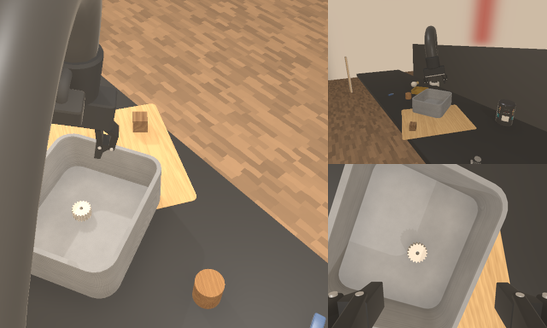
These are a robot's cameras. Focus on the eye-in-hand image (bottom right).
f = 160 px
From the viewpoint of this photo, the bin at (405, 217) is 24.3 cm away.
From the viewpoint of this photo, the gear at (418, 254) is 24.1 cm away.
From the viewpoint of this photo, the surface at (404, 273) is 25.9 cm away.
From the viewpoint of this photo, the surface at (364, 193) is 22.5 cm away.
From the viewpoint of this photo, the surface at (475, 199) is 25.2 cm away.
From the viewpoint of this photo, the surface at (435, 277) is 26.9 cm away.
